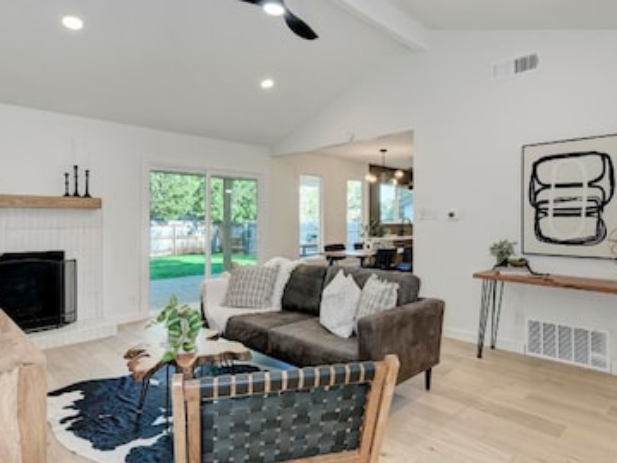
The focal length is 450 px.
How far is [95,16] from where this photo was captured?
4.00 m

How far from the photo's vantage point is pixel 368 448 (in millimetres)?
1610

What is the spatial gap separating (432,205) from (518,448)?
9.46 feet

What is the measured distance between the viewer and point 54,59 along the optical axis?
4.46 metres

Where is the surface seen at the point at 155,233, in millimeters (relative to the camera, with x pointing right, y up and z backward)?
(-2087, -9, -6297)

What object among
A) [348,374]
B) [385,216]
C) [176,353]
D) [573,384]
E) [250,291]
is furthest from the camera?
[385,216]

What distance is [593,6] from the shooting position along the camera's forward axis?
10.4 ft

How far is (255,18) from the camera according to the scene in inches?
173

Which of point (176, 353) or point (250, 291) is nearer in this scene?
point (176, 353)

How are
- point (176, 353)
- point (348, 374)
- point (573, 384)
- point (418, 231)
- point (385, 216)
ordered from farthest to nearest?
point (385, 216) → point (418, 231) → point (573, 384) → point (176, 353) → point (348, 374)

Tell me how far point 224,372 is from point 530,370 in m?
2.67

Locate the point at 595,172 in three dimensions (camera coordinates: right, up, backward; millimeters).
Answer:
(2566, 526, -3800)

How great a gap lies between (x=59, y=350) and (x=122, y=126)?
2763mm

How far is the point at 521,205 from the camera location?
14.1ft

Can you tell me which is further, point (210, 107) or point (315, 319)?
point (210, 107)

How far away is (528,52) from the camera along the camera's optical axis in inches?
165

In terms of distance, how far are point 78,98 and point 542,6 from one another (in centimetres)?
477

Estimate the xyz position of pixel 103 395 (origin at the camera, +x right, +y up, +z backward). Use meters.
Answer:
(-1.51, -1.21, -3.48)

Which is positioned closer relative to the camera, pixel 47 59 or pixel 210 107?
pixel 47 59

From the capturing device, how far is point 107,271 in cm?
568

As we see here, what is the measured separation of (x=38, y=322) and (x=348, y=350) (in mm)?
3661

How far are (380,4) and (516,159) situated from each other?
201 centimetres

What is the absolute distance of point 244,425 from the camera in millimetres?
1476
